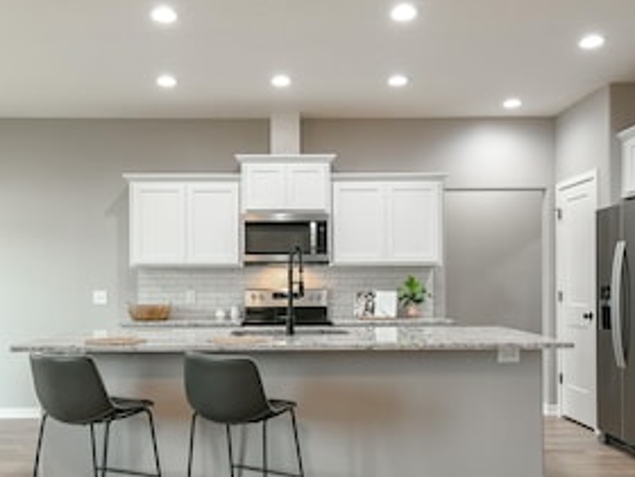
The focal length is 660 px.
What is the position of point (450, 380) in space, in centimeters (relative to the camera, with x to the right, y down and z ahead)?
(72, 79, 363)

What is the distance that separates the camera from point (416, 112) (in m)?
6.06

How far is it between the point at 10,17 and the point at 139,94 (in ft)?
5.19

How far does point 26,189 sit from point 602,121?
4.95m

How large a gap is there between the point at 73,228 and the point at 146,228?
0.80 metres

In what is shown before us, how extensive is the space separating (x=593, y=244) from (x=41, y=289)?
477 centimetres

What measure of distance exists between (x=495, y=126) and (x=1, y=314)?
4.83 metres

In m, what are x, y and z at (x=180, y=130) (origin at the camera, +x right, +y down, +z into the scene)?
(-1.28, -0.97, 6.14)

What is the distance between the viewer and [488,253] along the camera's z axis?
627cm

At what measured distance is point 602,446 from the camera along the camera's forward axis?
16.0 ft

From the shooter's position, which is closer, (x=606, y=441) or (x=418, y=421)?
(x=418, y=421)

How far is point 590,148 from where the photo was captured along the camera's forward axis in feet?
18.3

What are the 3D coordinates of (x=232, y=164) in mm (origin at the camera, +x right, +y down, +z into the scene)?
(-797, -657, 6129)

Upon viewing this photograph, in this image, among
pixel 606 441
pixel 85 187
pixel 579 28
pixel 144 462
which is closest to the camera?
pixel 144 462

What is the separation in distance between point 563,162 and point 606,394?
2175 mm

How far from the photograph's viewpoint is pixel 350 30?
13.5 feet

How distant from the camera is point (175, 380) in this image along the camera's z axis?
11.8ft

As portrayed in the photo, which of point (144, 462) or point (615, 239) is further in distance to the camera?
point (615, 239)

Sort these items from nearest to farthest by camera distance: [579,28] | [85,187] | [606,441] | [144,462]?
1. [144,462]
2. [579,28]
3. [606,441]
4. [85,187]

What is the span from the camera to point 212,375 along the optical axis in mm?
3003

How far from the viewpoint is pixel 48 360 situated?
3.05 meters

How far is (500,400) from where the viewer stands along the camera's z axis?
3629mm

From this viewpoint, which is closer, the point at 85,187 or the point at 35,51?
the point at 35,51
